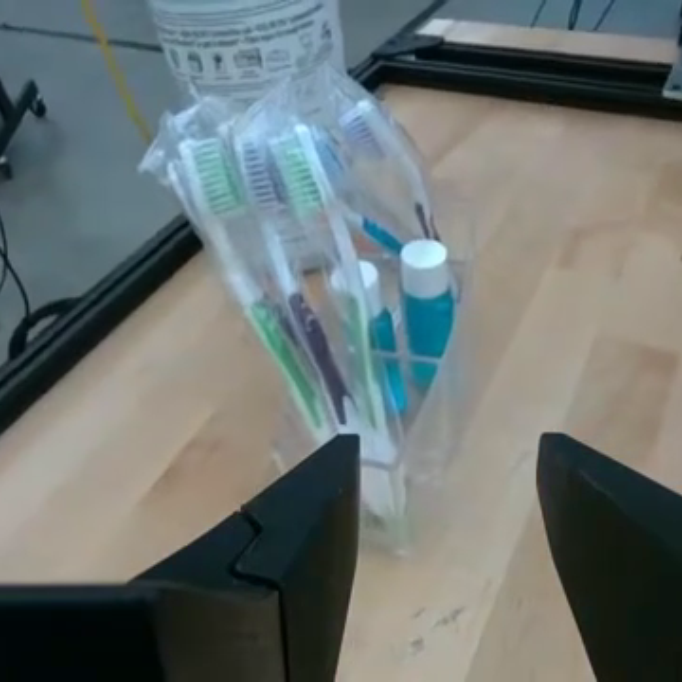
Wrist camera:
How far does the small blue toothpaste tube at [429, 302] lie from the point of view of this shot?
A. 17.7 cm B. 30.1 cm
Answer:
B. 30.1 cm
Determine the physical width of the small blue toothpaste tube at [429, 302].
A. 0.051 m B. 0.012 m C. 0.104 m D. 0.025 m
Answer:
D. 0.025 m
